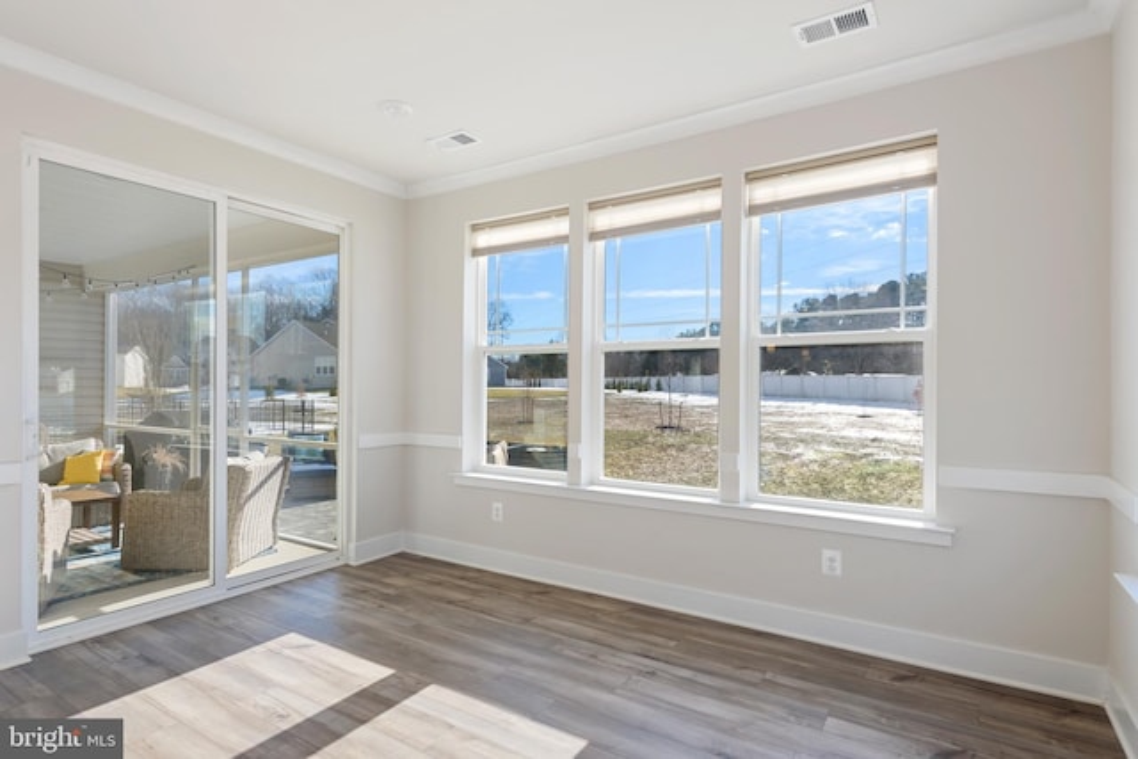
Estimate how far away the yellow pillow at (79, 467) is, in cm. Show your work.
Opposite edges: (63, 468), (102, 468)
Physical size ≈ 19.9 cm
Apparent size = 102 − 63 = 39 px
Focal length ≈ 620 px
Distance from the camera = focal length × physical size / apparent size = 620 × 19.9 / 39 = 316.4 cm
